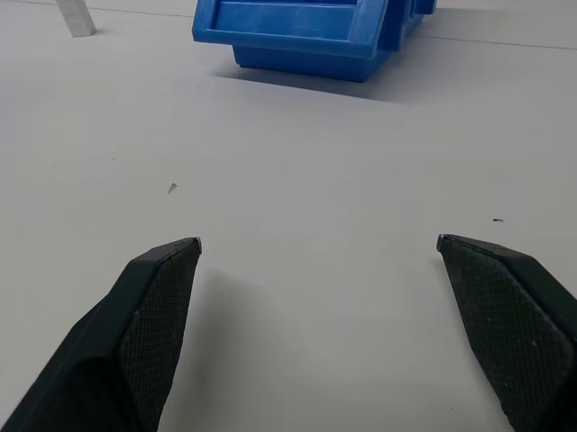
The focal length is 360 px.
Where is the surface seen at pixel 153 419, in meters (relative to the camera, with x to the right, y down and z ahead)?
(-0.025, 0.039, 0.068)

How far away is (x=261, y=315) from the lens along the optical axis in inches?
4.13

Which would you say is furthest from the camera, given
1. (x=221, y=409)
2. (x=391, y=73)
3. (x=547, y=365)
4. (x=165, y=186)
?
(x=391, y=73)

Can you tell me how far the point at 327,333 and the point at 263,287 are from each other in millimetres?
25

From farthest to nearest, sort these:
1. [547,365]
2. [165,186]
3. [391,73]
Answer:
[391,73] > [165,186] > [547,365]

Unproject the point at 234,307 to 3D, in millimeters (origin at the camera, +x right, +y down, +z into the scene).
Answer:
(-15, 27, 107)

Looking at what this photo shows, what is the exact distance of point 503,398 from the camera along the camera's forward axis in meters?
0.071

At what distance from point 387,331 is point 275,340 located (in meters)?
0.031

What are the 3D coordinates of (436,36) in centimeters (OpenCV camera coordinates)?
(11.0, -13.0, 25.4)

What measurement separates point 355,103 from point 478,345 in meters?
0.150

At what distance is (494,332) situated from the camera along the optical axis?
0.244 feet

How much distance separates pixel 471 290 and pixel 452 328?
0.018 meters

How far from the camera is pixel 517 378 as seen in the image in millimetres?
67

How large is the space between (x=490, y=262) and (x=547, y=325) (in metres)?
0.019

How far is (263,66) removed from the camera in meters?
0.235

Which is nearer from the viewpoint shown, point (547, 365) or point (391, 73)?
point (547, 365)

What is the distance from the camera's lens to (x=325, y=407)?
8.6 centimetres

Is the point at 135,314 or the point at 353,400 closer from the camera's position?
the point at 135,314

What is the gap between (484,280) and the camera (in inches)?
3.12

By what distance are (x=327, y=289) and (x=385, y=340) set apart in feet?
0.073

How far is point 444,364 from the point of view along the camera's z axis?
3.57 inches

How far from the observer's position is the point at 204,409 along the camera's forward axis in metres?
0.085

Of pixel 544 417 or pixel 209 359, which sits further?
pixel 209 359
